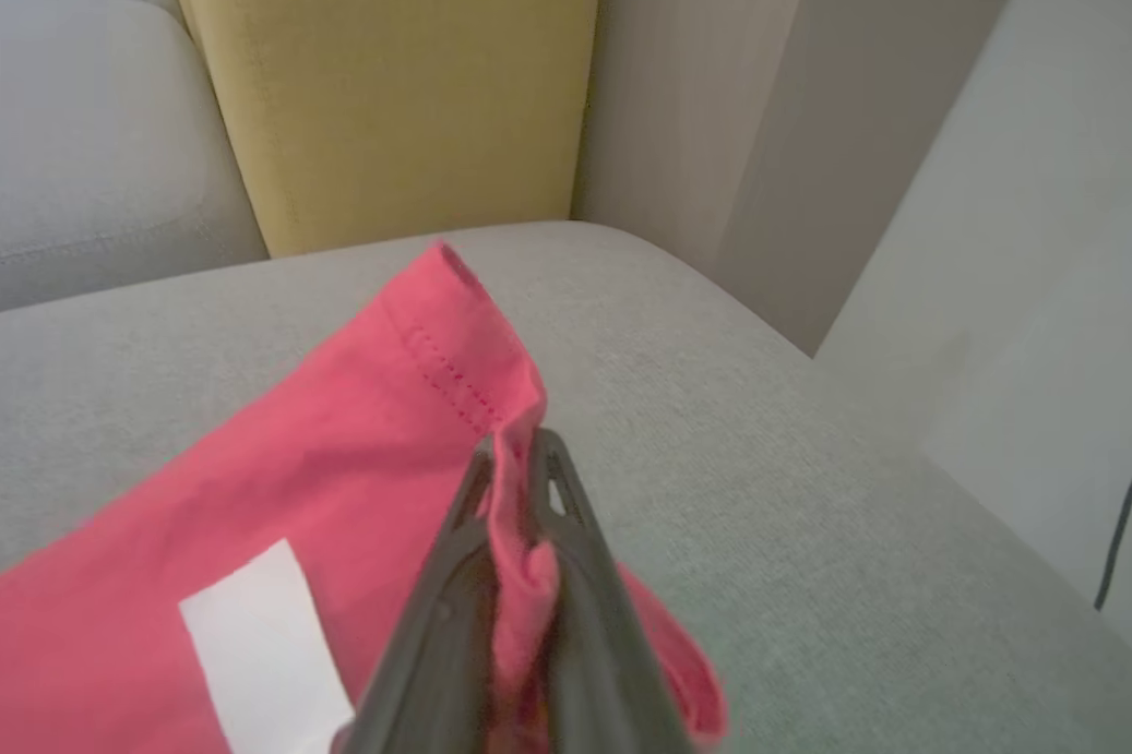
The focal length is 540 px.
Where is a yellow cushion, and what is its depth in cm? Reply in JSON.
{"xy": [398, 73], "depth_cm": 40.6}
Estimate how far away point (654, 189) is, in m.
0.487
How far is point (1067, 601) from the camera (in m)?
0.204
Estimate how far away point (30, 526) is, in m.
0.190
